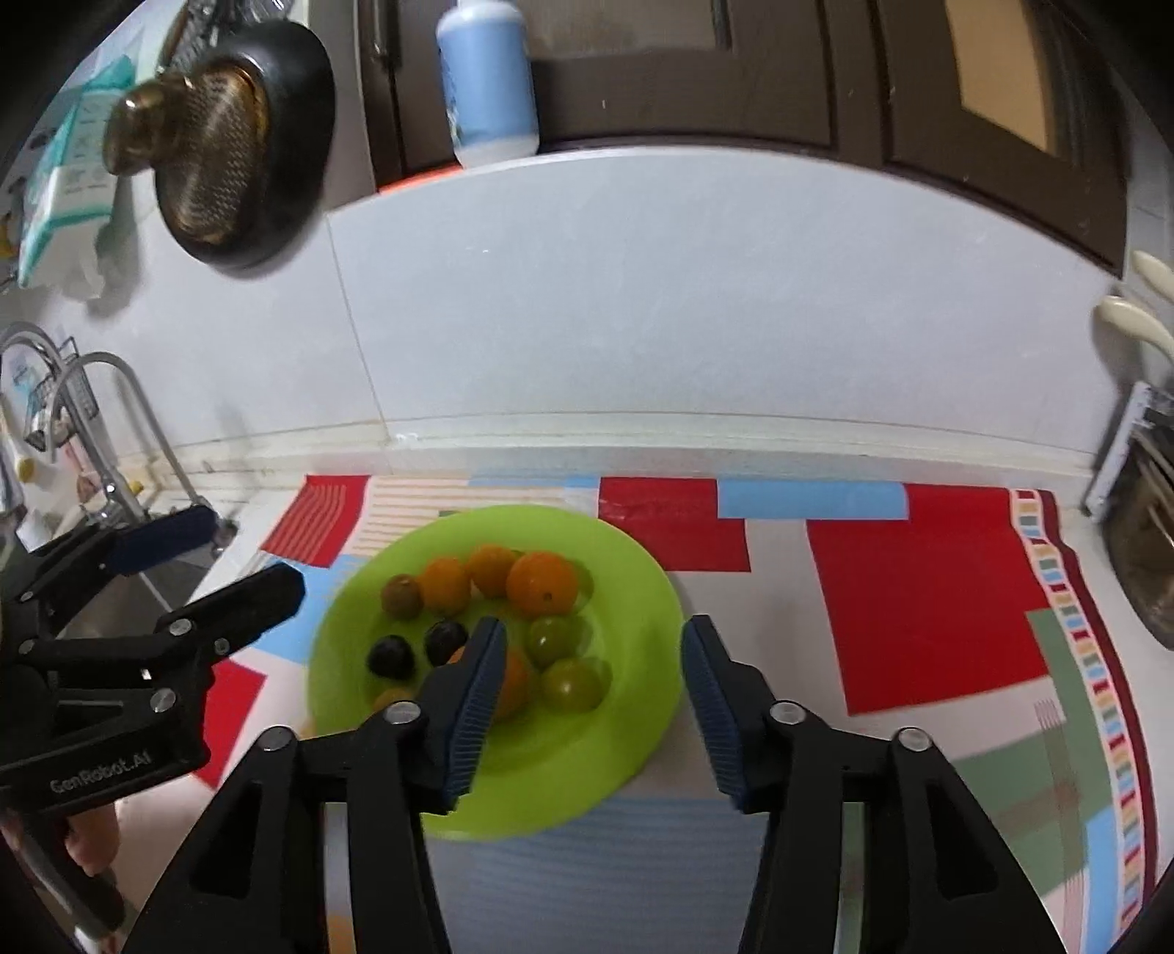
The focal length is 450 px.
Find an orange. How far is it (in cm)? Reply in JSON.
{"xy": [544, 581], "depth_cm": 23.6}
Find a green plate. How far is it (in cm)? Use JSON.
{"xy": [548, 766], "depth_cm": 18.1}
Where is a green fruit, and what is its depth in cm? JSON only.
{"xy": [572, 684], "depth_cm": 20.2}
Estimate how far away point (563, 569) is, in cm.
24.1
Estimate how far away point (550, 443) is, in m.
0.332
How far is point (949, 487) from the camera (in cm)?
28.7
